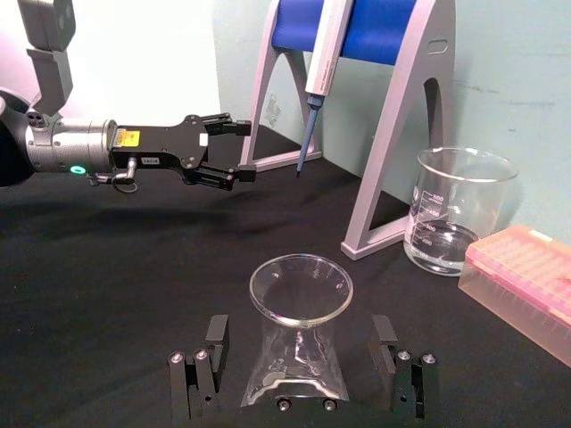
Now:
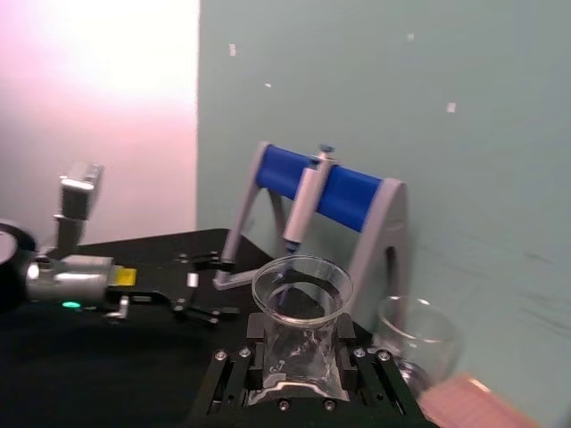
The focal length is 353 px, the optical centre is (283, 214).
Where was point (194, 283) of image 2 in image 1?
[205, 143]
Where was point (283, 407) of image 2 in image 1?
on the gripper
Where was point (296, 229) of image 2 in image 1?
[319, 78]
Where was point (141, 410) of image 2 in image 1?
[165, 274]
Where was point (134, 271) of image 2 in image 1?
[139, 133]
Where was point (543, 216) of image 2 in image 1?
out of view
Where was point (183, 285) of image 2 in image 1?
[194, 146]
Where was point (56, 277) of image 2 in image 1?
[54, 138]
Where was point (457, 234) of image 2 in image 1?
[520, 58]
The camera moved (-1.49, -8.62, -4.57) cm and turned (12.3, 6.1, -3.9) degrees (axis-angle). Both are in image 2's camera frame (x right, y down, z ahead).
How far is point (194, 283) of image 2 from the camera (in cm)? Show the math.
In image 1: (205, 143)
Lens distortion: small
With the camera's turn undone = (205, 143) rotated by (-12.3, -6.1, 3.9) degrees = (169, 212)
Shift in y = 212 - 283 = -71 px
Pixels from centre = 212 - 214 = -2 px
Depth = (focal length * move down - pixels from centre * move ahead) / shift = (353 * (-8.62) - (-2) * (-4.57)) / (-71) = (-3042.86 - 9.14) / (-71) = -3052 / (-71) = 43.0 cm
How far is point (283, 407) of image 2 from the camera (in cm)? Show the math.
In image 1: it moves with the camera, so can't triangulate
Depth ≈ 11.1 cm
